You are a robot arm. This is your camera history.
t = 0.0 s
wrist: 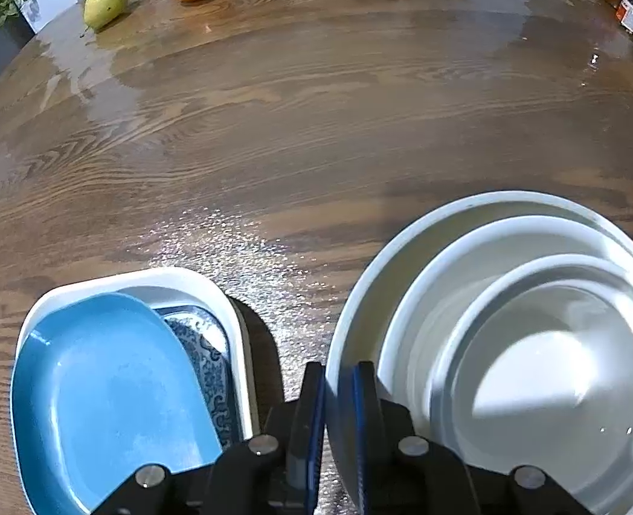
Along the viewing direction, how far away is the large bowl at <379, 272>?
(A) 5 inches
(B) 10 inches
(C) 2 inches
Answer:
A
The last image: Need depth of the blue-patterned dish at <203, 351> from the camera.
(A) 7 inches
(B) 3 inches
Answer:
A
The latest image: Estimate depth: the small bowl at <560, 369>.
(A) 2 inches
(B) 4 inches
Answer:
B
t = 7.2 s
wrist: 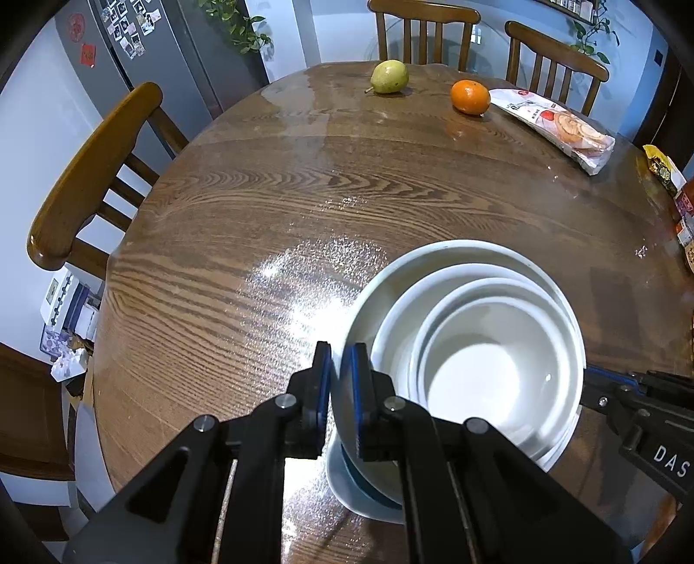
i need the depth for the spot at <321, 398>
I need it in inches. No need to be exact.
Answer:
3 inches
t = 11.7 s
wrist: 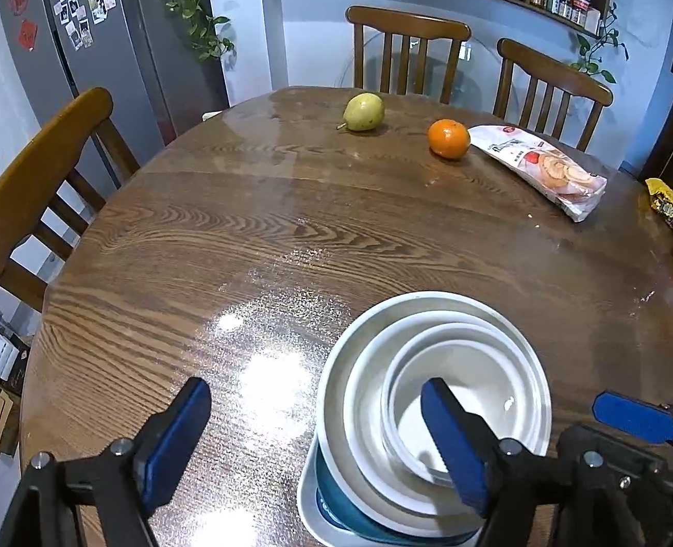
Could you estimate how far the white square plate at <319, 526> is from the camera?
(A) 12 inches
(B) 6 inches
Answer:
B
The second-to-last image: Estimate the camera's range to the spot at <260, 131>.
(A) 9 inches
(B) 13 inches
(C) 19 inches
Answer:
B
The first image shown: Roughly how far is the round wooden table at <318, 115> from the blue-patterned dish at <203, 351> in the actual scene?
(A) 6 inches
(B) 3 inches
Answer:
A
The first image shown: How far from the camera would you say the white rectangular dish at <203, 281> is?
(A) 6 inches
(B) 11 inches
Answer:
A
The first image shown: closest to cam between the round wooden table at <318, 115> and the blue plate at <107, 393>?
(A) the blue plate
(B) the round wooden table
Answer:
A
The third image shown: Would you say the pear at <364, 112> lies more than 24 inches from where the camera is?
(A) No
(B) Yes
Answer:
A
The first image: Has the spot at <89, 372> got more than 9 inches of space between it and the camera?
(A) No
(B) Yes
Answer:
A
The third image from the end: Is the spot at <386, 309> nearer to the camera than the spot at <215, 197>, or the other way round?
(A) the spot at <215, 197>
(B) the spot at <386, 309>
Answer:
B
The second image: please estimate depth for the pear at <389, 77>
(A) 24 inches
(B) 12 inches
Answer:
B
